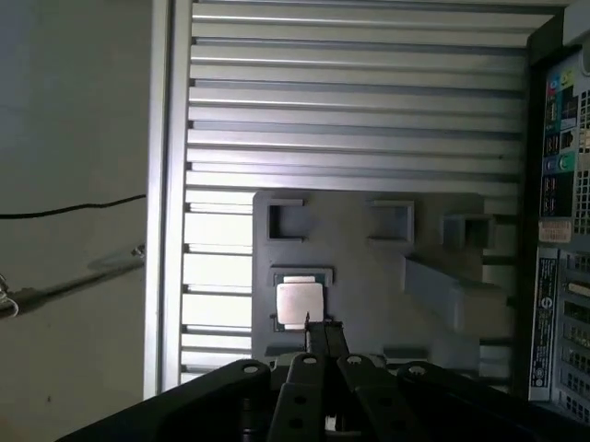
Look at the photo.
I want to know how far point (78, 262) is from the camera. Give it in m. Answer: around 1.209 m
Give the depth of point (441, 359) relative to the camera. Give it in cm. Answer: around 34.6 cm
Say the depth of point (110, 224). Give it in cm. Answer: around 120.3 cm
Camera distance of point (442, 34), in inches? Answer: around 13.4 in
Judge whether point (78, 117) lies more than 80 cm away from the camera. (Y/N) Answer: Y
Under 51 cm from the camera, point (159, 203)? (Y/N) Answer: Y
